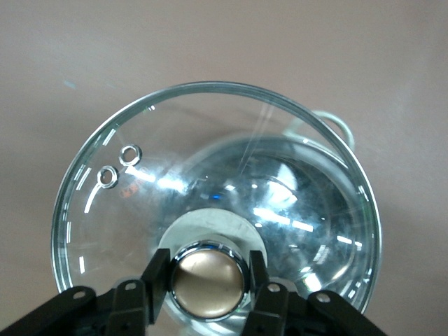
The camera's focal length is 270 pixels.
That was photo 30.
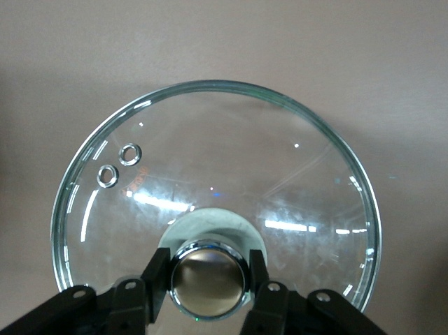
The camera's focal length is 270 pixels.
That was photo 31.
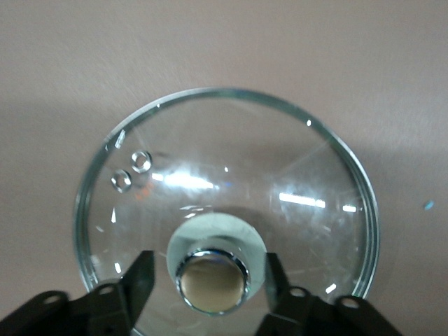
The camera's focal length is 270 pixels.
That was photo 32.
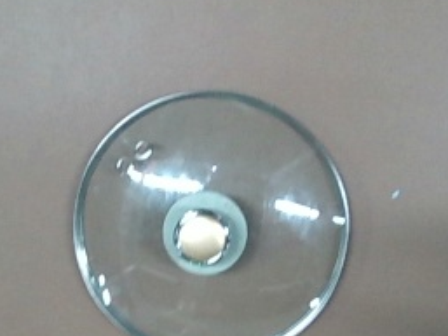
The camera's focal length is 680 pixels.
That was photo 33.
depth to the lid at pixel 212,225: 21.4 inches.
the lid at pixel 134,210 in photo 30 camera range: 8.8 inches.
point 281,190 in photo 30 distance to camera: 8.4 inches.
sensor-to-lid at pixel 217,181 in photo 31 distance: 11.5 inches.
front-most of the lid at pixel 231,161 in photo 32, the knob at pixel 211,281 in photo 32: The knob.
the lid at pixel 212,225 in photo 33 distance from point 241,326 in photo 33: 4.5 inches.
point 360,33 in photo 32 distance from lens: 7.7 inches.
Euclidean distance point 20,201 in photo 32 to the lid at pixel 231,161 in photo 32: 7.1 inches.
